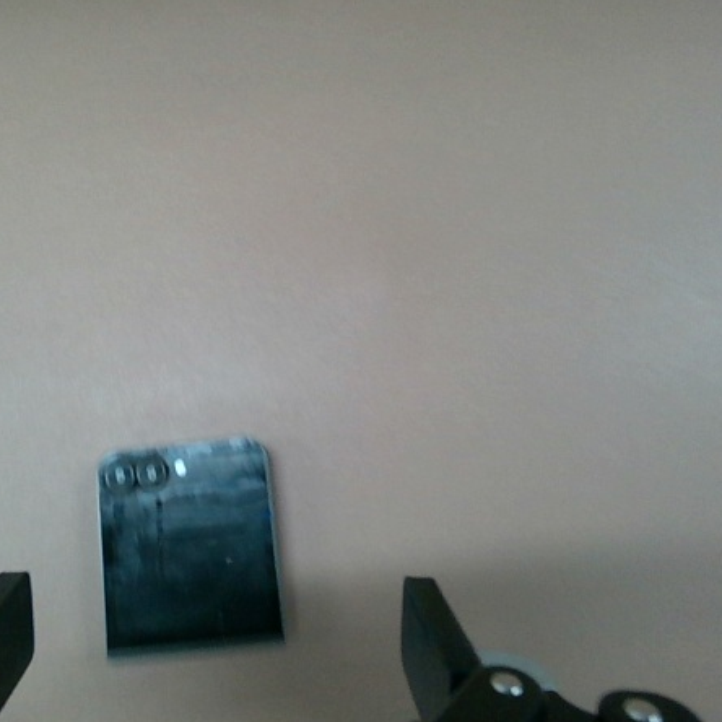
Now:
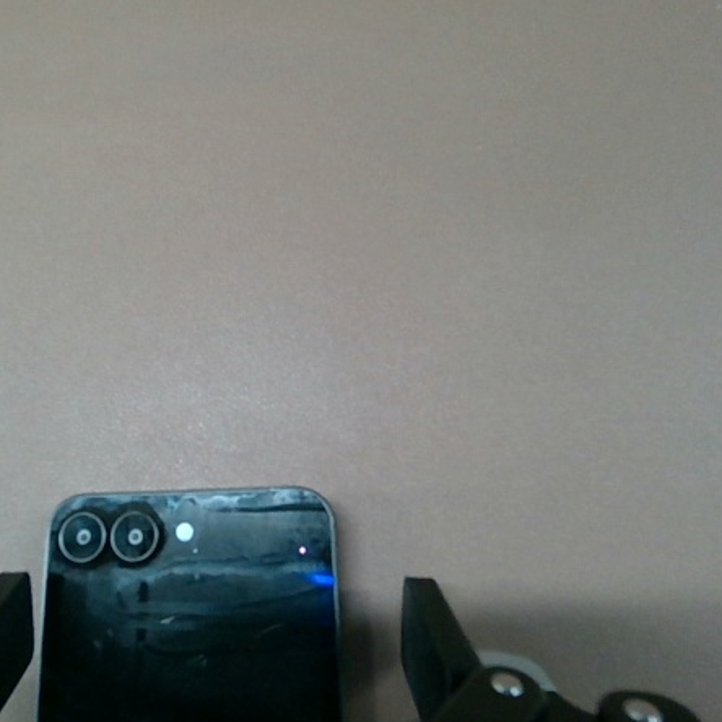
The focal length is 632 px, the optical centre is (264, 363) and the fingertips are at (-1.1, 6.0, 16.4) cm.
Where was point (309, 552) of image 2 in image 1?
[255, 477]
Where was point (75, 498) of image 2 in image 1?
[108, 453]
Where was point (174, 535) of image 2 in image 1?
[175, 472]
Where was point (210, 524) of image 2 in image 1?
[196, 464]
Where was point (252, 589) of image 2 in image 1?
[223, 500]
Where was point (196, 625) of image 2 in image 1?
[193, 524]
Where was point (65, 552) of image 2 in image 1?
[106, 488]
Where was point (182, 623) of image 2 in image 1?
[184, 523]
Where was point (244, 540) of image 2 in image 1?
[217, 472]
